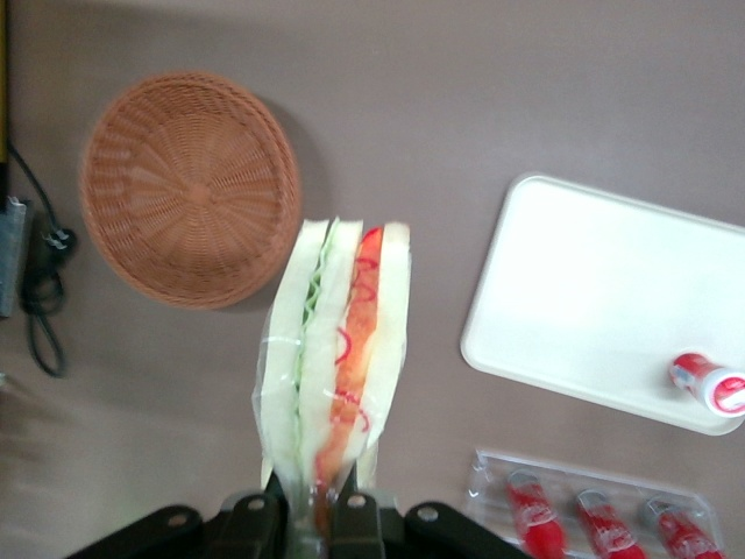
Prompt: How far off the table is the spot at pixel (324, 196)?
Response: 0.0 inches.

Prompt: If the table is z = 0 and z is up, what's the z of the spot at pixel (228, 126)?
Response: 0.7 inches.

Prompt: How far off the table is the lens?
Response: 23.6 inches.

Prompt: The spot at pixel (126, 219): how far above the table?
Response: 0.9 inches.

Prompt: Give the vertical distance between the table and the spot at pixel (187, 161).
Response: 0.7 inches.

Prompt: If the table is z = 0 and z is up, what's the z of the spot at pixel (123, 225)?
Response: 1.1 inches.

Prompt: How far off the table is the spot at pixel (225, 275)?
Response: 1.0 inches.

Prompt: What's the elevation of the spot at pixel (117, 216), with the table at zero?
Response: 1.2 inches.

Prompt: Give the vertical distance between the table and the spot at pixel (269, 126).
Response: 2.2 inches.

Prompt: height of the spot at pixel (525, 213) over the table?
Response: 0.0 inches.

